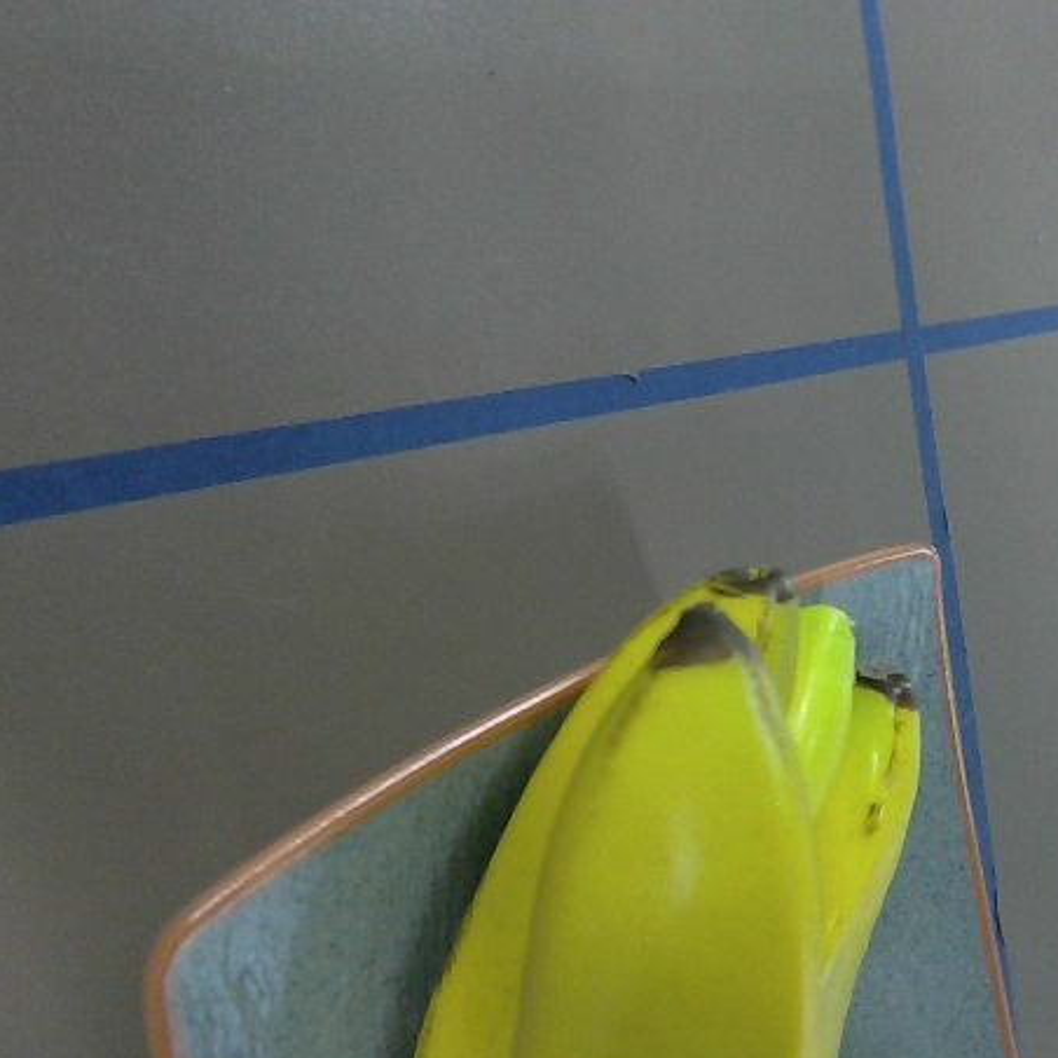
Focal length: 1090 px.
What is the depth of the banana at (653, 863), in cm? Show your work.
Physical span ~ 3.5 cm
Endpoints: (546, 863), (815, 863)
Apparent span = 815 - 546 = 269 px
Distance from the camera = focal length * physical span / apparent span = 1090 * 3.5 / 269 = 14.2 cm
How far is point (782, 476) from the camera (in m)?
0.339
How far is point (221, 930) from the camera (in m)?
0.160
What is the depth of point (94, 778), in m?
0.213
